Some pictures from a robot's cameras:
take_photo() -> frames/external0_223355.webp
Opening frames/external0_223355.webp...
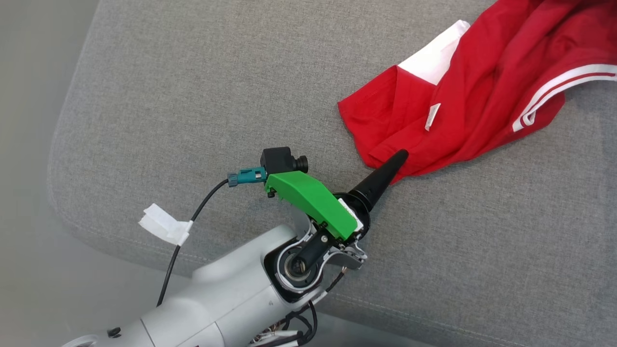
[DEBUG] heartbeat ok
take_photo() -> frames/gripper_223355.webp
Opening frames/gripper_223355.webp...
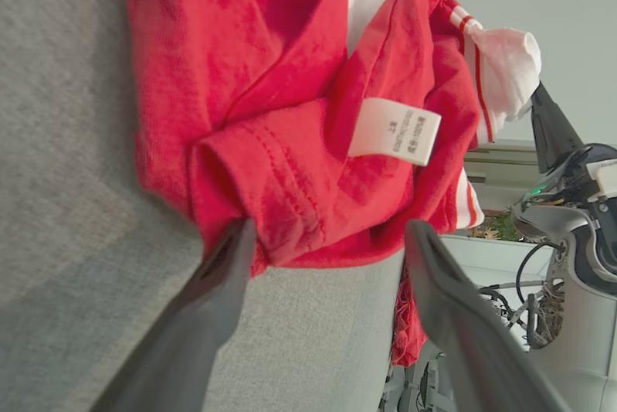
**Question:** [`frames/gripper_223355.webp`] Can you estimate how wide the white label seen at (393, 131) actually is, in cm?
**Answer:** 1.9

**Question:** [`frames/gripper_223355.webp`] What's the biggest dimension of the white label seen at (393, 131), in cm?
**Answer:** 2.7

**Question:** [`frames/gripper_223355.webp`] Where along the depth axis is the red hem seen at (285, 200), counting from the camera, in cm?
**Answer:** 10.3

